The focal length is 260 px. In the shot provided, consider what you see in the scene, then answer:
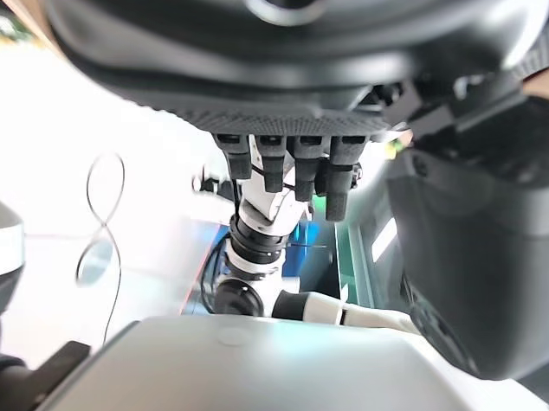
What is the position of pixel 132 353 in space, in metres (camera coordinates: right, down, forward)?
(-0.056, 0.058, 0.104)

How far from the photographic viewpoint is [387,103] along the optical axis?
0.06 metres

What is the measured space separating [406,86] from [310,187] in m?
0.13

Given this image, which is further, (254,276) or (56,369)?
(254,276)

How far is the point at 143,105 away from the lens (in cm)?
6.5

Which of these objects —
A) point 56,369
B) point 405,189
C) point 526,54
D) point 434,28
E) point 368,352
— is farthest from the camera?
point 526,54

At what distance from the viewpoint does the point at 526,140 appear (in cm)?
4.7

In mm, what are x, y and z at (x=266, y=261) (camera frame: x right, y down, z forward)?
(-11, 77, 360)

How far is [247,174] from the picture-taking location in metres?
0.17

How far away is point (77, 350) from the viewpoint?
191 mm

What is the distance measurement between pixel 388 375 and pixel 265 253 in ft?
0.86

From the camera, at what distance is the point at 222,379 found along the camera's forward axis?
0.314ft

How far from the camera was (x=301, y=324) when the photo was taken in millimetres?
164

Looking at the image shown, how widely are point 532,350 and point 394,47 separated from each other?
0.08m

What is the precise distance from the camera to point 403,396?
123 millimetres

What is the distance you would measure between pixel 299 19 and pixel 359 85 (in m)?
0.02

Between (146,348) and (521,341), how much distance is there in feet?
0.40

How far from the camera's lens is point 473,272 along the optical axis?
58mm

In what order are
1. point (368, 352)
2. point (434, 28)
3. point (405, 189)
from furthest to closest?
point (368, 352)
point (405, 189)
point (434, 28)

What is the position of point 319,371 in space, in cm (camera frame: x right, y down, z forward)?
(1.7, 6.3, 9.8)

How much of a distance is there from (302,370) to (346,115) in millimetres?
93

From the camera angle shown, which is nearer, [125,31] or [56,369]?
[125,31]

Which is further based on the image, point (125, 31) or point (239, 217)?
point (239, 217)
